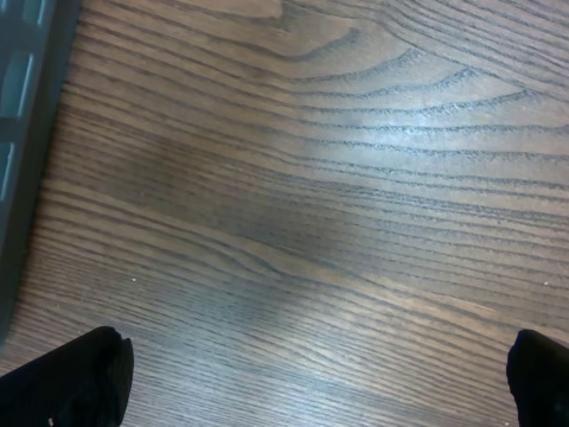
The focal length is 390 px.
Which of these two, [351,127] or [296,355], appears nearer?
[351,127]

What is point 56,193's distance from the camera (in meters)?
0.215

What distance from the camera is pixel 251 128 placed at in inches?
8.01

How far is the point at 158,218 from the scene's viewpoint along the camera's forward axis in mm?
216

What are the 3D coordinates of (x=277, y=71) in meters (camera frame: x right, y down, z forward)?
(-0.003, -0.072, 0.197)

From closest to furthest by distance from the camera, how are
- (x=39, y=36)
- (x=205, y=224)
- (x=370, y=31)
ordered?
1. (x=39, y=36)
2. (x=370, y=31)
3. (x=205, y=224)

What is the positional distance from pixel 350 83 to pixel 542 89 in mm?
101

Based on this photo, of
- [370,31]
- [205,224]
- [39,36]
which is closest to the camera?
[39,36]

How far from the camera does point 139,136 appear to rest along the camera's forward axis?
207 millimetres

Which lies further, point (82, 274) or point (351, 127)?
point (82, 274)

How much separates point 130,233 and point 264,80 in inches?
4.36

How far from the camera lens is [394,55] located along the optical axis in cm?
19.3

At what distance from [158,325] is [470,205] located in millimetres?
190

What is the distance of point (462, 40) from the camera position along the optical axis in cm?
18.9

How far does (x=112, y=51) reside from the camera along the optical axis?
199 mm

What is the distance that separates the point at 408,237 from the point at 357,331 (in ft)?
0.207

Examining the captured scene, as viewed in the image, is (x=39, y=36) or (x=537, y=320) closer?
(x=39, y=36)

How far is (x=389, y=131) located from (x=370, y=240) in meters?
0.060

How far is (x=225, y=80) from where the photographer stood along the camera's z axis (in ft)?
0.654

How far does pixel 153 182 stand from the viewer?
212mm

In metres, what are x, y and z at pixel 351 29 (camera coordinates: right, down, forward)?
(0.034, -0.093, 0.191)

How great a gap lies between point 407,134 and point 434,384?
0.152 metres

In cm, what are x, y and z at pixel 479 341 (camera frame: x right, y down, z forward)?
(11.6, 7.6, 22.1)
